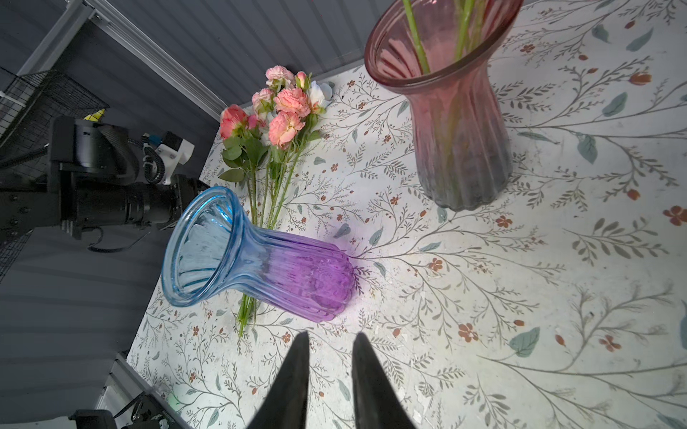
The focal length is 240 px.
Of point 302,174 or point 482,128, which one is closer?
point 482,128

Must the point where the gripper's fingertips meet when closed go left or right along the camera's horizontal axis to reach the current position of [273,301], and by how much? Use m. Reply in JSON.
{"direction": "left", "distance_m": 0.062}

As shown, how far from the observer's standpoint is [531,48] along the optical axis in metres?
0.341

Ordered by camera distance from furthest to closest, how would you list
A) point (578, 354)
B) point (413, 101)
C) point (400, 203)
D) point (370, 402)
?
1. point (400, 203)
2. point (578, 354)
3. point (413, 101)
4. point (370, 402)

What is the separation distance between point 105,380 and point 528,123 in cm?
102.5

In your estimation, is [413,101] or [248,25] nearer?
[413,101]

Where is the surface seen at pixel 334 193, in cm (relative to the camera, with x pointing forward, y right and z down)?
(43.8, 0.6, -2.7)

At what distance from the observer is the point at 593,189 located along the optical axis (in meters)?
0.252

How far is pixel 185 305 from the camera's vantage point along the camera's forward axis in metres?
0.186

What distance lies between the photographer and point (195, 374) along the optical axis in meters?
0.456

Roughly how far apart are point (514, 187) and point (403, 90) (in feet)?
0.738

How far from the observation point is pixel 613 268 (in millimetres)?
224

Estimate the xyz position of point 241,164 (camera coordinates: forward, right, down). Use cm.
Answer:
(59.3, -21.9, -10.3)

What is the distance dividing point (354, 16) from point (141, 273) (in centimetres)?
81.2

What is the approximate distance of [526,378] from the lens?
8.98 inches

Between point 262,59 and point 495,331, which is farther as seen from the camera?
point 262,59

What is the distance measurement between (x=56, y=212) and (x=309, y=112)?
0.400 m

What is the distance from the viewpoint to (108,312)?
0.618 meters

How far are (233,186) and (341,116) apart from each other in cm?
32.3

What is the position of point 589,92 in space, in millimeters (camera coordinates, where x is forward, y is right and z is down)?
(285, 307, -130)

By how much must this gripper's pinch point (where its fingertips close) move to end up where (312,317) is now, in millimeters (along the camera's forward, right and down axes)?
(219, -23, 82)

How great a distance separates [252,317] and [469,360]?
341 mm

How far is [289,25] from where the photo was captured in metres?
0.536

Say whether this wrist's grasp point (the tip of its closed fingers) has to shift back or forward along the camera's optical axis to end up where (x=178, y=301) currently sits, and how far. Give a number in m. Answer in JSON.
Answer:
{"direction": "forward", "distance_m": 0.099}

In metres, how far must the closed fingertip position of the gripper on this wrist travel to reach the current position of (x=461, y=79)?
0.164

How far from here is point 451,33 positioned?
0.189 m

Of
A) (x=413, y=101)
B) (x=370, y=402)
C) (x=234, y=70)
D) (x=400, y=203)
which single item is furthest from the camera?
(x=234, y=70)
